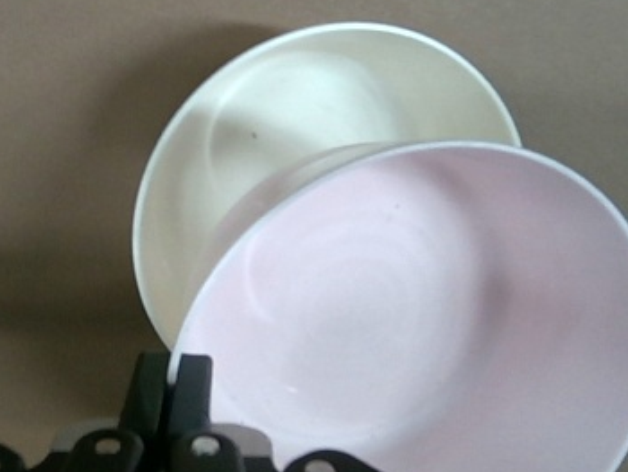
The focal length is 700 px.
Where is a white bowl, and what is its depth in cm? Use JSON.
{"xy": [313, 90], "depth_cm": 21.8}
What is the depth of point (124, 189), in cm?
22.5
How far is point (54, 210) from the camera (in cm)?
22.2
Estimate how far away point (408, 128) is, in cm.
22.4
